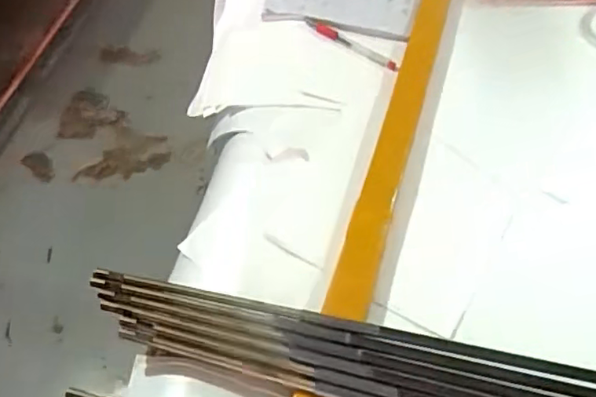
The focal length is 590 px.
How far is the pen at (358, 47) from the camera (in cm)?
72.8
